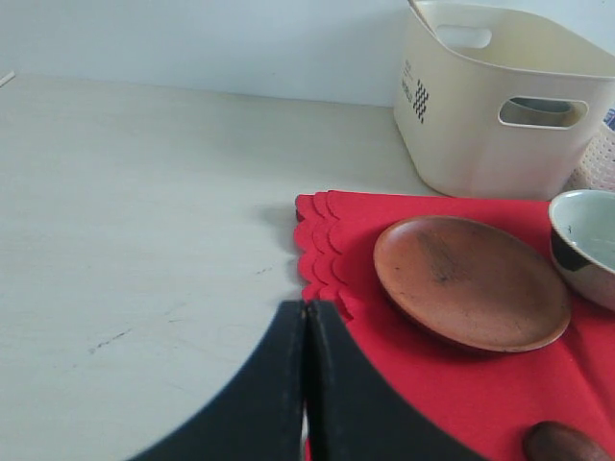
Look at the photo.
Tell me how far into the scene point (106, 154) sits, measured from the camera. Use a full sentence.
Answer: The range from the camera to point (106, 154) is 0.493 meters.
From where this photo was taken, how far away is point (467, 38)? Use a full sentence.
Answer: In this image, the depth of point (467, 38) is roughly 0.614 meters.
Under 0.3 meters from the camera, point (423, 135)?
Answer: no
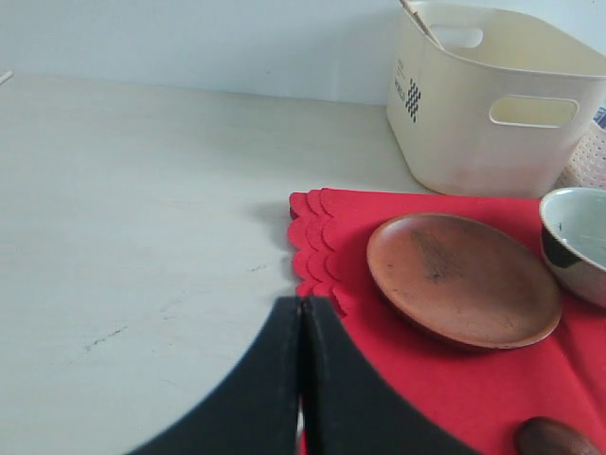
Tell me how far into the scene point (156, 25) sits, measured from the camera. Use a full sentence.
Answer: The range from the camera to point (156, 25) is 0.597 meters.
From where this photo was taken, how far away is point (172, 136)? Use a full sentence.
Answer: In this image, the depth of point (172, 136) is roughly 0.533 meters.
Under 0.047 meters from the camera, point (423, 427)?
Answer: no
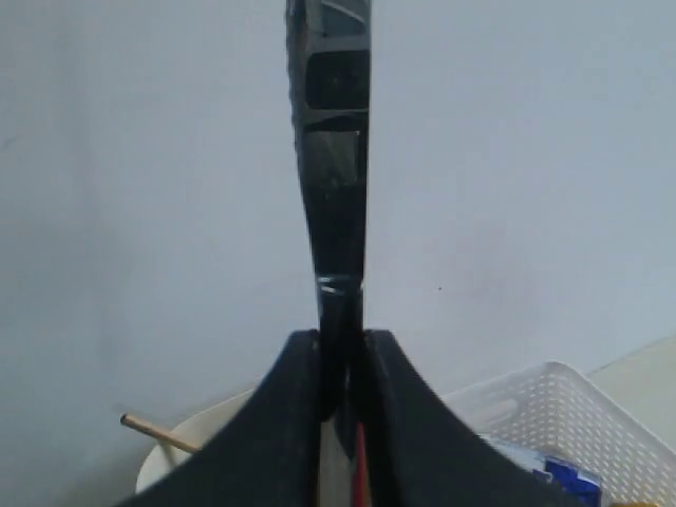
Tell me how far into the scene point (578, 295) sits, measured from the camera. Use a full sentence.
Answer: The range from the camera to point (578, 295) is 0.506 meters.
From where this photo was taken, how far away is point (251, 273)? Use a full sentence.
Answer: In this image, the depth of point (251, 273) is roughly 0.353 meters.
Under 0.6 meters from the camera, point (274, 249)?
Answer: yes
